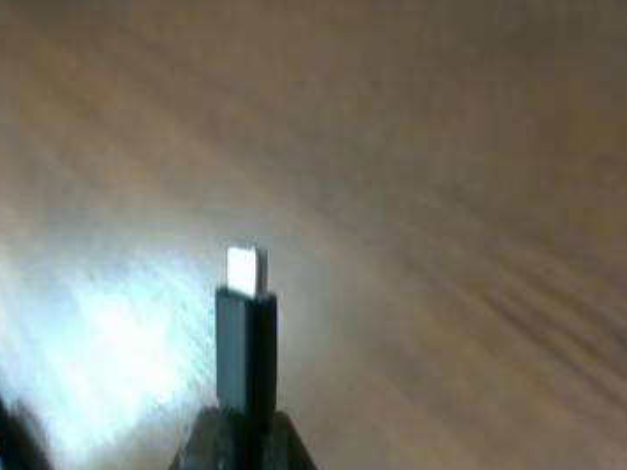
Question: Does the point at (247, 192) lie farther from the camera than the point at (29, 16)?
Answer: No.

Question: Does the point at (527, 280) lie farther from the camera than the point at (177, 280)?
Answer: No.

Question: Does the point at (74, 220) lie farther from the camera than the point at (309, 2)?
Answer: Yes.

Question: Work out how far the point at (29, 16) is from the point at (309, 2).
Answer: 365 mm.

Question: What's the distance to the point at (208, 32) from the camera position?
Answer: 418 mm.

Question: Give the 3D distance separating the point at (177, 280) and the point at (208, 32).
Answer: 185 mm.

